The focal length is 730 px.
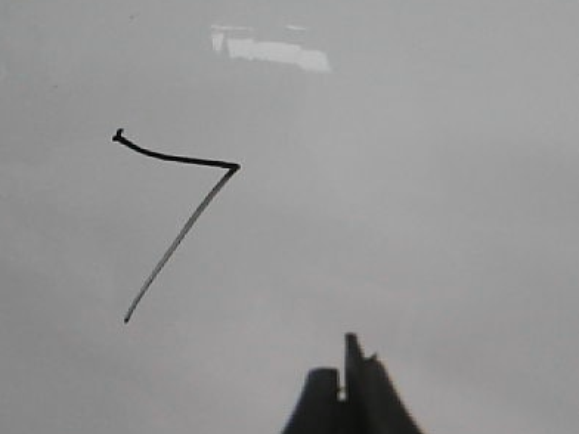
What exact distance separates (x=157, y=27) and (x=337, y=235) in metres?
0.163

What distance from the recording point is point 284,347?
1.311 ft

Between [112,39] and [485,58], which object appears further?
[112,39]

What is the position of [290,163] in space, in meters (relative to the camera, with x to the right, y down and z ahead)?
(0.000, -0.029, 0.391)

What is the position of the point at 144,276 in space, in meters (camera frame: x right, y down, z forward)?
(-0.087, 0.036, 0.445)

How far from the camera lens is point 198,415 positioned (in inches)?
16.99

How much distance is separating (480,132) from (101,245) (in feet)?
0.811

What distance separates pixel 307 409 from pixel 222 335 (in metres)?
0.329

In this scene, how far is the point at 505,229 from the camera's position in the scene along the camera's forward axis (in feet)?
1.095

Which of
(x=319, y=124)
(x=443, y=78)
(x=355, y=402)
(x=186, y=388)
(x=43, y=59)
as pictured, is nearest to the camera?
(x=355, y=402)

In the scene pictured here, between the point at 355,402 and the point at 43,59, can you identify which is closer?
the point at 355,402

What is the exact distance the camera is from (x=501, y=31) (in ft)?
1.079

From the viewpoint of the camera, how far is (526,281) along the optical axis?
33.1 cm

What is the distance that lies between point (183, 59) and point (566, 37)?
0.210 meters

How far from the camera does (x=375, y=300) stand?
0.370 m

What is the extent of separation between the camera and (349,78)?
370mm

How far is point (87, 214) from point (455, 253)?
237 millimetres

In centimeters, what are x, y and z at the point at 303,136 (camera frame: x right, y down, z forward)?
(0.8, -4.3, 38.6)

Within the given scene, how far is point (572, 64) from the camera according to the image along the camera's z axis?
1.031 ft

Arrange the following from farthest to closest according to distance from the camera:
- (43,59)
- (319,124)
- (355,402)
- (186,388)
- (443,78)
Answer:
(43,59) → (186,388) → (319,124) → (443,78) → (355,402)

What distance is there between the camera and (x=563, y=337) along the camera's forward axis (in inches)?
12.76

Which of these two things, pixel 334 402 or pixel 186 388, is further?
pixel 186 388

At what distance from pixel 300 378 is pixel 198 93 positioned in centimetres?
16.9
